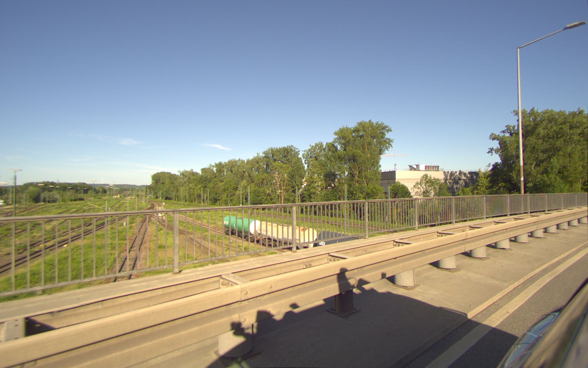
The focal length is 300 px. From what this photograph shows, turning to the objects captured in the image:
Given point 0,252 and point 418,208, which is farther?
point 0,252

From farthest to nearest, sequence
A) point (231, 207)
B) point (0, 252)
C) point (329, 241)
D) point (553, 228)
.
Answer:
point (0, 252) → point (329, 241) → point (553, 228) → point (231, 207)

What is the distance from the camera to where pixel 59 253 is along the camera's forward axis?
48447mm

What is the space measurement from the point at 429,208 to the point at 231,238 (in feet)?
172

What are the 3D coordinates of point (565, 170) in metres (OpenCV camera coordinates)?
(67.60, -2.28, 74.50)

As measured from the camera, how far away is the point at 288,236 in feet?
160

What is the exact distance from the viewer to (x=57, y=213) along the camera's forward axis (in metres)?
3.89

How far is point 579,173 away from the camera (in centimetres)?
6510

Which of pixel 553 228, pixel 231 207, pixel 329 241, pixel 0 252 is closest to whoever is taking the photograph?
pixel 231 207

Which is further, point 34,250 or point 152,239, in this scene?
point 152,239

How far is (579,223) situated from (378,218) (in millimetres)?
8034

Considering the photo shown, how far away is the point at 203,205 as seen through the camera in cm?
512

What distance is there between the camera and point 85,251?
1949 inches

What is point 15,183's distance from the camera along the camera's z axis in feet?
116

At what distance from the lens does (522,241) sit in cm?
737

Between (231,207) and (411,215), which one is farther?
(411,215)

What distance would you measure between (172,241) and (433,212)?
192 ft

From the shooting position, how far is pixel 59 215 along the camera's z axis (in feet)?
12.6

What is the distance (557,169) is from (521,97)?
2731 inches

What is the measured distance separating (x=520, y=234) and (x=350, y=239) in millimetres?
31450

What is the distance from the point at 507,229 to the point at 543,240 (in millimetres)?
2753

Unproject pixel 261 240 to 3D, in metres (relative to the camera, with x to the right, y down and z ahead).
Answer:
(-5.24, 10.80, 56.48)

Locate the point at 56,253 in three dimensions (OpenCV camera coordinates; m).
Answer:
(-36.75, 11.04, 47.92)
